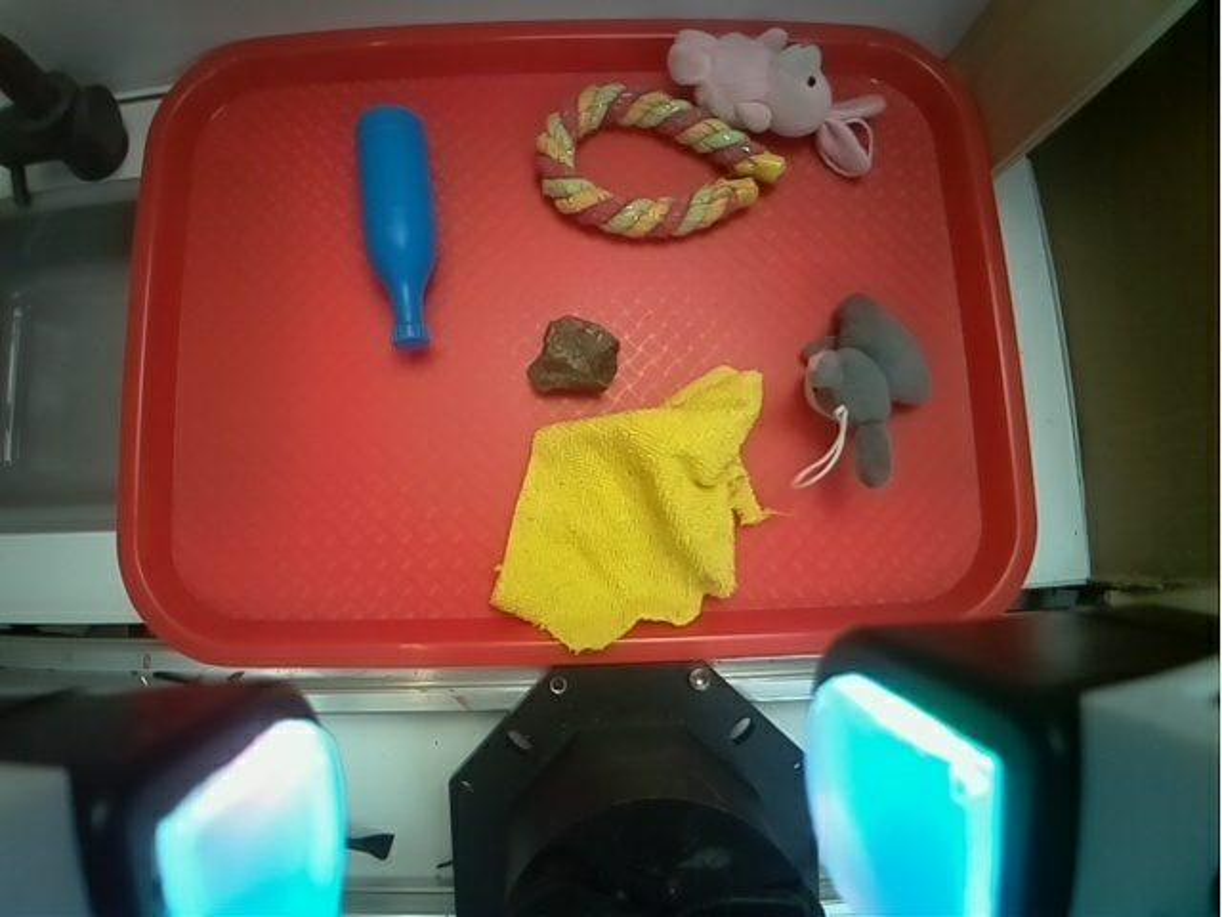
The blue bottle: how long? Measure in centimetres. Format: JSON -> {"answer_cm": 11.3}
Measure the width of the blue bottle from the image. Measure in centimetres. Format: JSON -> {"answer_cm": 3.3}
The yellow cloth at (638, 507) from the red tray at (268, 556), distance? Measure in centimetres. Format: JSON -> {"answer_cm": 17.2}
